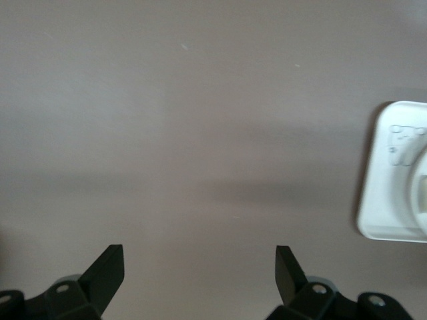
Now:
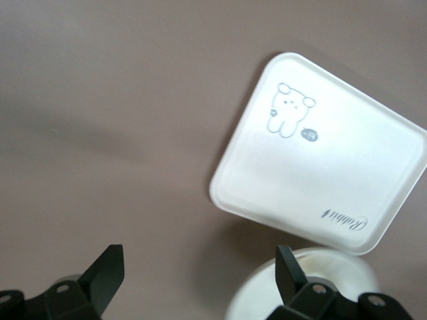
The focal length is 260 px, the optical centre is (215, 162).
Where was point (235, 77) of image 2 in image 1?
[355, 135]
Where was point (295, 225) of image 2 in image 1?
out of view
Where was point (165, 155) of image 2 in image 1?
[318, 209]
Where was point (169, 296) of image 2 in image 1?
out of view
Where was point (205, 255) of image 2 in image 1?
[367, 277]
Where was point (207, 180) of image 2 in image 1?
[354, 218]
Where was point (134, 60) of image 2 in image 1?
[281, 150]
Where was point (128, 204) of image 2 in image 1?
[299, 254]
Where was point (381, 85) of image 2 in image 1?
out of view
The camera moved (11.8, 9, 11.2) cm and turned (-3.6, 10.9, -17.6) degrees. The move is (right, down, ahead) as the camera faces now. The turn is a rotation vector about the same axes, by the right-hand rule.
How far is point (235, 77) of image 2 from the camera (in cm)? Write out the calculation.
In image 1: (355, 135)
Lens distortion: small
With the camera's turn undone = (355, 135) rotated by (3.6, -10.9, 17.6) degrees = (301, 155)
Shift in y = 155 - 77 = 78 px
Pixels from centre = 155 - 162 = -7 px
Depth = (focal length * move down - pixels from centre * move ahead) / shift = (260 * 9 - (-7) * 11.2) / 78 = (2340 - (-78.4)) / 78 = 2418.4 / 78 = 31.0 cm
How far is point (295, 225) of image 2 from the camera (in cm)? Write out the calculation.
In image 1: out of view, so can't triangulate
Depth ≈ 38.8 cm
